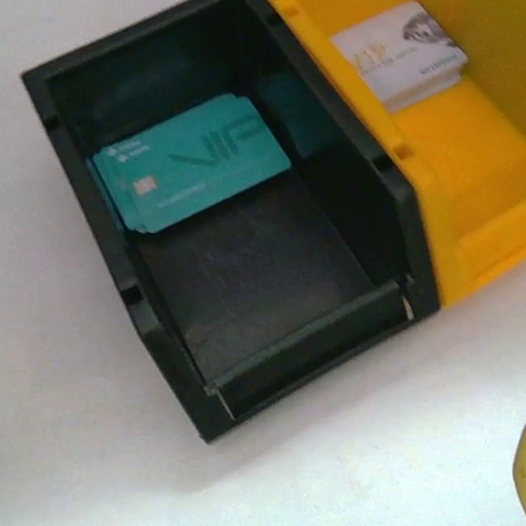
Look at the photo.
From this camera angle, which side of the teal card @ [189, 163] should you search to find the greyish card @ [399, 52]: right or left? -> right
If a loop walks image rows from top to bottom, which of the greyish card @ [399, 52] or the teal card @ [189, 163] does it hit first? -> the greyish card
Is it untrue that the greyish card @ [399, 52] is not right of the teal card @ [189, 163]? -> yes
